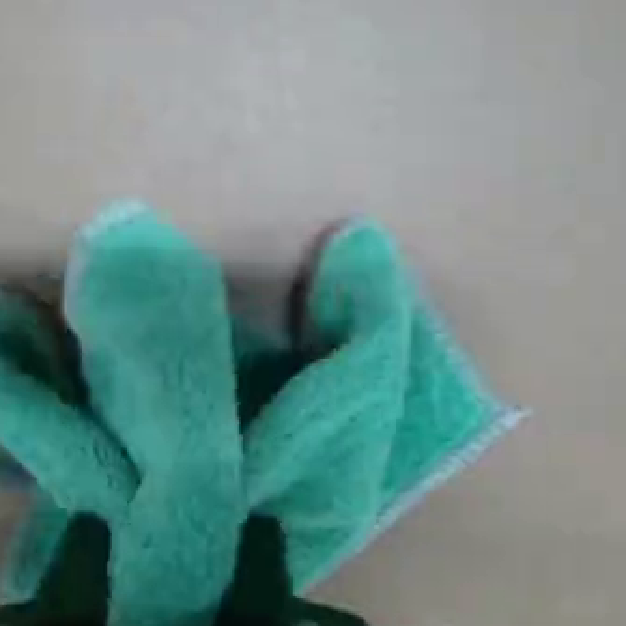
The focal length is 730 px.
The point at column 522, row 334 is 0 centimeters above the table.
